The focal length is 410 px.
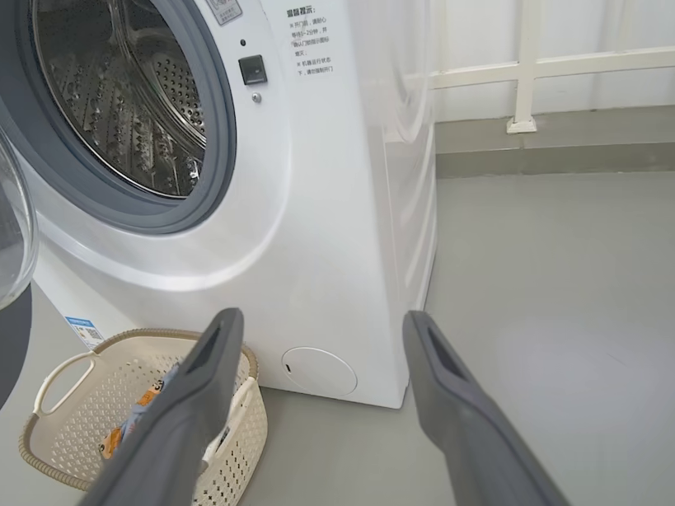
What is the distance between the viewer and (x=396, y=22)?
0.396 meters

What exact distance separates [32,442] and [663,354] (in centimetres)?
81.8

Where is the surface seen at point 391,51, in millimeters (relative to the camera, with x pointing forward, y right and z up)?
(379, 49, 185)

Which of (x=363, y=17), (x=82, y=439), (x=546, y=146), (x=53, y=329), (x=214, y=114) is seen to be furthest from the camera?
(x=546, y=146)

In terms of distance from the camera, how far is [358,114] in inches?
12.72

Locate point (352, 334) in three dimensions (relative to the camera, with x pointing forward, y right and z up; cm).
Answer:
(47.8, 1.7, -9.4)

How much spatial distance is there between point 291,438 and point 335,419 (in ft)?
0.214

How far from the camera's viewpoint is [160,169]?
572 millimetres

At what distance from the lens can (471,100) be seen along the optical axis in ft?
3.729

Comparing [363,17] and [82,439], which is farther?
[82,439]

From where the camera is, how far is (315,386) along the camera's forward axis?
0.565m

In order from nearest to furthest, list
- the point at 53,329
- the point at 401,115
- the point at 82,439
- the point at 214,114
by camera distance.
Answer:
the point at 214,114, the point at 401,115, the point at 82,439, the point at 53,329

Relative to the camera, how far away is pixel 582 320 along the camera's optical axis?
64.4cm

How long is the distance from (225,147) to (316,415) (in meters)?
0.392

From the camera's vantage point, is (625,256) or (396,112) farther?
(625,256)

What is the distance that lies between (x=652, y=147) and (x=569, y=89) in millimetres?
296

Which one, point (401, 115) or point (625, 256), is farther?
point (625, 256)

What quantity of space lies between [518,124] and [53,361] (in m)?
1.188

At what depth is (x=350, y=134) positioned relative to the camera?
1.089ft

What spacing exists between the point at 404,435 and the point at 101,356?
0.440 m

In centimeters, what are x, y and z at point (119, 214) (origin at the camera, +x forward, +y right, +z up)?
(49.7, -27.3, 4.9)

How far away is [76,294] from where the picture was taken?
0.611 metres

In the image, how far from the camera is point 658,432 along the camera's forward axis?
489 mm
